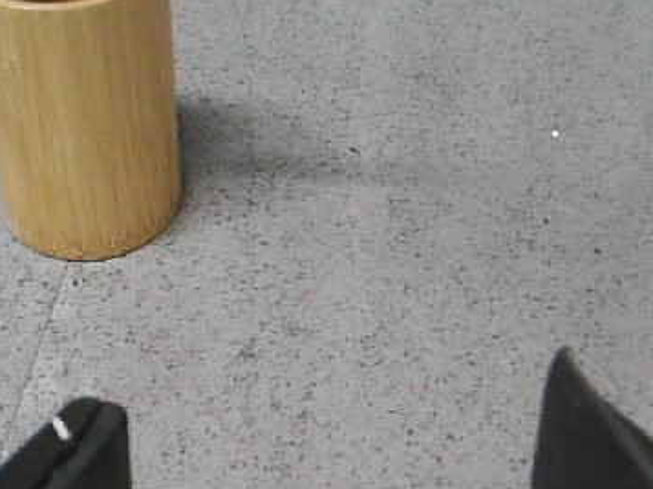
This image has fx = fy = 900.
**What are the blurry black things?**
They are the gripper's fingers.

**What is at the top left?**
It is a bamboo cylinder, like a cup or holder.

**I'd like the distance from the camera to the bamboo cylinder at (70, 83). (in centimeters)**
approximately 32.3 cm

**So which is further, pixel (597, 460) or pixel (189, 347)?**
pixel (189, 347)

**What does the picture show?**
A bamboo cylinder stands on a speckled grey surface, with dark gripper fingers at the bottom corners.

